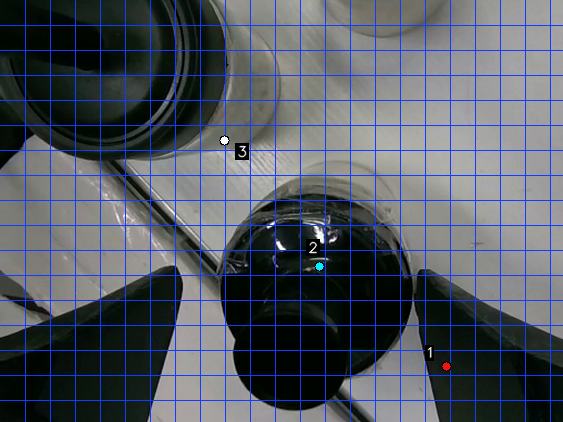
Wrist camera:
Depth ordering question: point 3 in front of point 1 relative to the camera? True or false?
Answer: False.
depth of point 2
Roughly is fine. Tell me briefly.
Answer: About 12 cm from the camera.
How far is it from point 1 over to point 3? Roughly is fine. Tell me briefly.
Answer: roughly 12 cm
